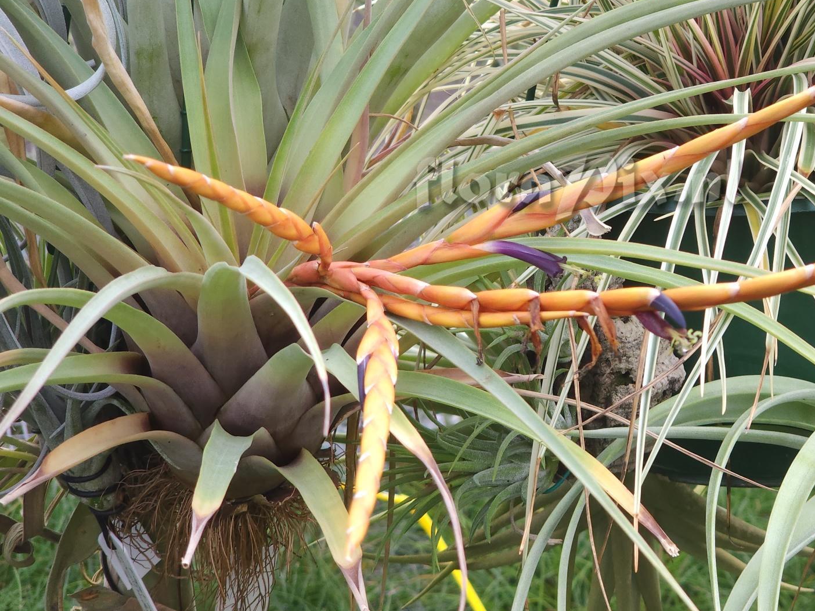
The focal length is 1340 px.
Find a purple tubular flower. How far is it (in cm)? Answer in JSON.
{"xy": [527, 256], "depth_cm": 54.7}
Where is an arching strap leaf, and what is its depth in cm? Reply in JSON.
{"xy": [213, 480], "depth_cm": 50.5}
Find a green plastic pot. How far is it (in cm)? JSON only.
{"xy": [801, 323], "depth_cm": 71.9}
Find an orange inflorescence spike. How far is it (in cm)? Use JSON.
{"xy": [716, 294], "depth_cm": 47.4}
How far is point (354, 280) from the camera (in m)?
0.532
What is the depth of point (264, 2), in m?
0.603
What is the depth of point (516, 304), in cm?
50.9
